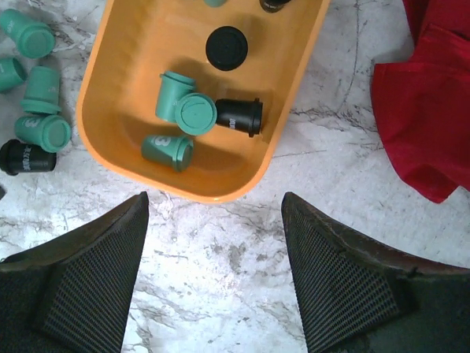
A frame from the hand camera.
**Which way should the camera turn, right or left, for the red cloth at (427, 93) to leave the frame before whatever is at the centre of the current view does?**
left

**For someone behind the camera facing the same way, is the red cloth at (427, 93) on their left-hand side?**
no

